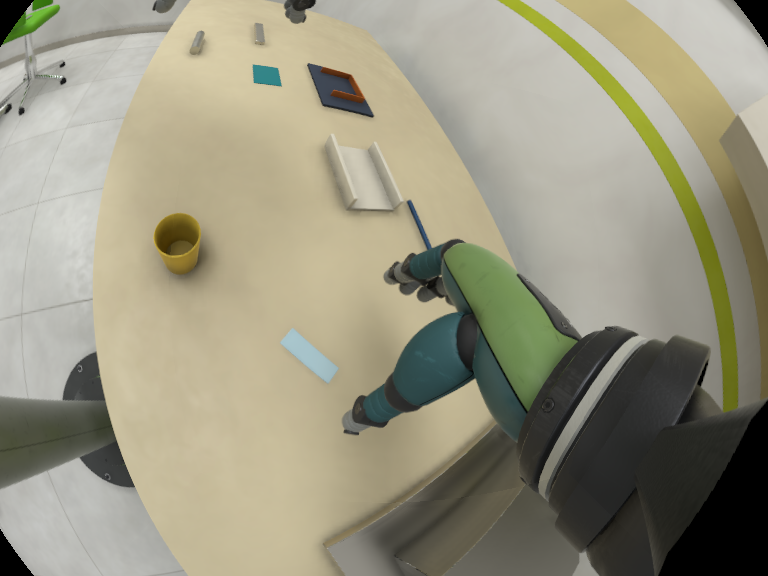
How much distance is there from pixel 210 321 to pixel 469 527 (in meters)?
0.412

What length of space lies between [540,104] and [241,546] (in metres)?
1.175

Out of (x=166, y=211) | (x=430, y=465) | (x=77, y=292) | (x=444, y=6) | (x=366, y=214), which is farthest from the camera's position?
(x=444, y=6)

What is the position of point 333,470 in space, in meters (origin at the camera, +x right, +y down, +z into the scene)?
(-0.059, 0.213, 0.267)

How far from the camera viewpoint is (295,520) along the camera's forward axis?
216 mm

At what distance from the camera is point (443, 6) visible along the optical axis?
2.443 ft

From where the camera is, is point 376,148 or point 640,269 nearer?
point 376,148

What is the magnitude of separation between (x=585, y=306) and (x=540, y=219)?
11.85 inches

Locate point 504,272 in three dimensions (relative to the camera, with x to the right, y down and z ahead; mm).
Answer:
(49, -6, 103)

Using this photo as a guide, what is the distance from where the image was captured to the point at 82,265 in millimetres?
665

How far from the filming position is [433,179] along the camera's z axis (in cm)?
61.3

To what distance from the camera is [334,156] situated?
1.382 feet

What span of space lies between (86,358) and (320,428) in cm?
110.9

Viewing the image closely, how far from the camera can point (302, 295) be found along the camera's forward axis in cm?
33.0

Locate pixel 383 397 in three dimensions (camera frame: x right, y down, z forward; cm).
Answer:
(0.0, 5.4, 12.7)

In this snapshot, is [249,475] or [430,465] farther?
[430,465]

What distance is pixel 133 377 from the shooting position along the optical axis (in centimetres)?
18.3

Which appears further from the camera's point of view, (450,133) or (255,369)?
(450,133)

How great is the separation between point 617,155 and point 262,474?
100.0cm

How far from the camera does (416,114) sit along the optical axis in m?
0.731

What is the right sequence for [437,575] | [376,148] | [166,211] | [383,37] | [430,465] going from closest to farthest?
1. [437,575]
2. [166,211]
3. [430,465]
4. [376,148]
5. [383,37]

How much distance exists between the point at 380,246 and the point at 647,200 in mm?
730

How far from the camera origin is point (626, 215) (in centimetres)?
52.0
